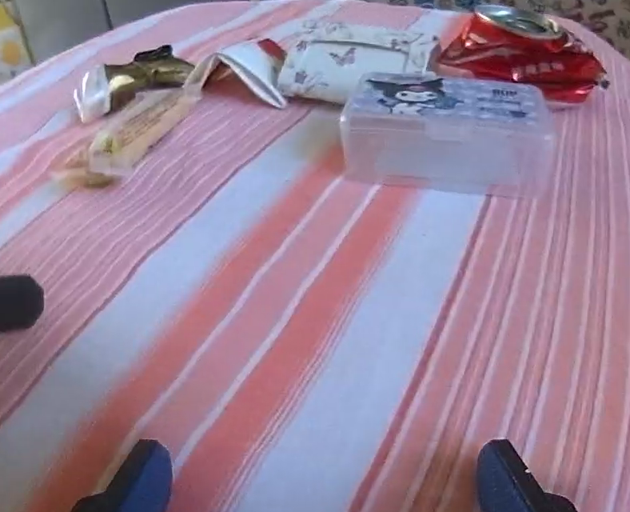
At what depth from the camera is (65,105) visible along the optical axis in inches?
13.20

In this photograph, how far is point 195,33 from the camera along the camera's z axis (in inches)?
17.02

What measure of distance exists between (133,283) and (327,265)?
72 mm

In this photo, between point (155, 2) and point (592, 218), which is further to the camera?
point (155, 2)

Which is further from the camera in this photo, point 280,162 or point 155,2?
point 155,2

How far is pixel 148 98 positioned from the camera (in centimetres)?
25.2

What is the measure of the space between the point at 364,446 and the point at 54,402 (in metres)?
0.098

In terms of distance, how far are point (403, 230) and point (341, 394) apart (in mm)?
75

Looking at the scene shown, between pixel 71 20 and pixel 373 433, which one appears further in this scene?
pixel 71 20

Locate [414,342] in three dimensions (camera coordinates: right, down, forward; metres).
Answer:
(0.030, 0.026, 0.144)

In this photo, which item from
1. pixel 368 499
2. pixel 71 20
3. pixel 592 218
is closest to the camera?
pixel 368 499

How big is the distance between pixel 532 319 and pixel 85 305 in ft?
0.514

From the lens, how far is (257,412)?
0.130m

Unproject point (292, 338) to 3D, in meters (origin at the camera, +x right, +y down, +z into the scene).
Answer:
(-0.007, 0.025, 0.149)

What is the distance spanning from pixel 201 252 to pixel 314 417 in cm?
8.5

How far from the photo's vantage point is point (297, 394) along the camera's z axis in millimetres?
134

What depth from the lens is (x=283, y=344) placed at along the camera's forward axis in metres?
0.148

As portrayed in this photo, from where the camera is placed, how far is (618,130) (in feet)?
0.759

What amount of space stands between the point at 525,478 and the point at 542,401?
0.040 meters

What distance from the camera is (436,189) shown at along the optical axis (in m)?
0.202

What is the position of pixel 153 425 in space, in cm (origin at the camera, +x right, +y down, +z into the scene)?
(-4.6, 4.7, 12.8)

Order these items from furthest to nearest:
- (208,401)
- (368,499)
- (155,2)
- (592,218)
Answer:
(155,2) → (592,218) → (208,401) → (368,499)

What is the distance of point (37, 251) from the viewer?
196 millimetres
